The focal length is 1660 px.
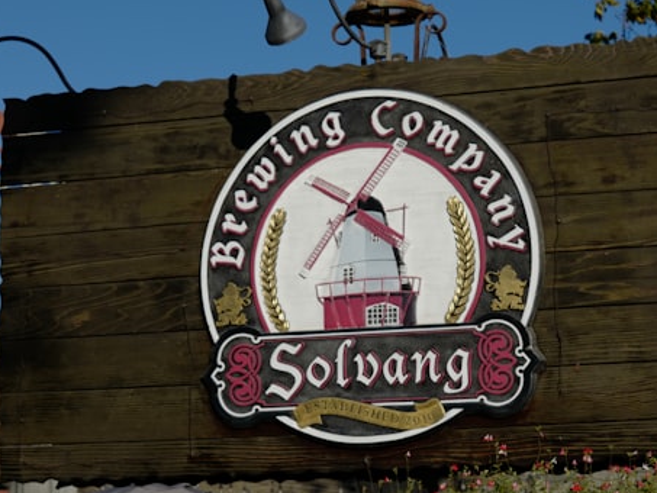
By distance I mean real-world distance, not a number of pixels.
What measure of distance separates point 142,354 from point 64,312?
62 centimetres

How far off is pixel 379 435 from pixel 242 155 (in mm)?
1796

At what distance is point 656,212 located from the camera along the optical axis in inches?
342

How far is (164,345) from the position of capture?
370 inches

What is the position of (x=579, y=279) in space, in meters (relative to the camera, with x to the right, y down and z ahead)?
(1.32, 0.17, 8.69)

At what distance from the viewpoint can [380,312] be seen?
881 cm

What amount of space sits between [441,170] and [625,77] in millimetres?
1096

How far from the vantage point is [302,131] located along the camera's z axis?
923 centimetres

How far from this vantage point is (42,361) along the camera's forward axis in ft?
32.0

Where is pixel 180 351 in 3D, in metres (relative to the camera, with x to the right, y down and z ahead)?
(-0.83, 0.59, 9.35)

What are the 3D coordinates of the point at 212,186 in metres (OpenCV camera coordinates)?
(-0.66, -0.34, 9.44)

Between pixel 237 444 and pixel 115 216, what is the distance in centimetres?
158

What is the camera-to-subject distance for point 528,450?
8.60 meters

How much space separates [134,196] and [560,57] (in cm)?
259

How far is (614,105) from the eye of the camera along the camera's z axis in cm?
883

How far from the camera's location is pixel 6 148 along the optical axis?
10.2m

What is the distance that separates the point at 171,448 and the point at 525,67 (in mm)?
2882

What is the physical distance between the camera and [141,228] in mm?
9624
